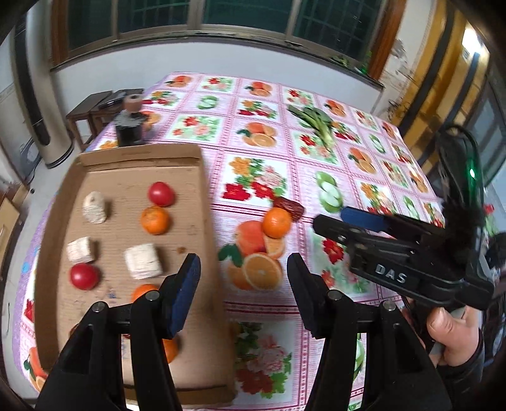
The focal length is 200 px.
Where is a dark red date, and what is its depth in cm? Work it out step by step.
Pixel: (289, 207)
Endpoints: (275, 197), (302, 216)
Apparent size = sqrt((302 - 275)^2 + (216 - 197)^2) = 33 px
Real size ≈ 4.3 cm
Depth = focal length * real size / apparent size = 200 * 4.3 / 33 = 26.1 cm
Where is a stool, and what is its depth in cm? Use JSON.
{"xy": [91, 111], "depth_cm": 87.0}
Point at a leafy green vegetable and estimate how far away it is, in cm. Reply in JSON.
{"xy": [319, 121], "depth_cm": 40.1}
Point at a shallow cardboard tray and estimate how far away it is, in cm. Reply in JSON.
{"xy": [189, 152], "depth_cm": 26.2}
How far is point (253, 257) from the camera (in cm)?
21.9
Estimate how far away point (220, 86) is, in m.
0.48
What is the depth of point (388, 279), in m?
0.09
